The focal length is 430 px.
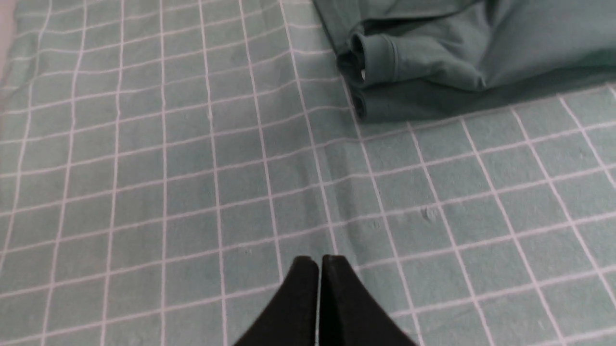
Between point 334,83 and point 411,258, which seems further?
point 334,83

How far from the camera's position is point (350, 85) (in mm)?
441

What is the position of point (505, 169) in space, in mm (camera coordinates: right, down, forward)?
(171, -7, 381)

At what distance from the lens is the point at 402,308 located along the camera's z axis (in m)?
0.328

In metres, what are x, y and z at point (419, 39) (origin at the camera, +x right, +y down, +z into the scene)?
(0.099, -0.126, 0.394)

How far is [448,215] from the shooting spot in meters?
0.364

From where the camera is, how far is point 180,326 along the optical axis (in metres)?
0.336

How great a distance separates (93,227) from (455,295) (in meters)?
0.312

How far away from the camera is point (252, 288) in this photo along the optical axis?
0.346 meters

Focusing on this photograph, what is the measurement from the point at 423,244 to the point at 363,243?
0.048 m

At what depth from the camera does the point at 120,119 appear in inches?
17.75

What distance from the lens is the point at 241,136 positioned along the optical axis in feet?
1.397

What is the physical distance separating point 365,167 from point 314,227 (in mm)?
74

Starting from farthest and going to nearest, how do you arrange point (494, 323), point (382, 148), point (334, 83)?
point (334, 83)
point (382, 148)
point (494, 323)

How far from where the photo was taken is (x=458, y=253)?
347mm

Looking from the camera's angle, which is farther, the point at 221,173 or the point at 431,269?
the point at 221,173

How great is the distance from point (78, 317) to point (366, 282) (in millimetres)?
230

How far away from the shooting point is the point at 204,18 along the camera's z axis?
51.7 centimetres

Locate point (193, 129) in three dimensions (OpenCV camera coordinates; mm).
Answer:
(-117, -49, 435)

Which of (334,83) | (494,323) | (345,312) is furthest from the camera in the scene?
(334,83)

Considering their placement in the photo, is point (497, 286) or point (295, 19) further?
point (295, 19)

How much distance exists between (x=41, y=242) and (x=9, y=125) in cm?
15.7

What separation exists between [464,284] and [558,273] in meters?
0.071
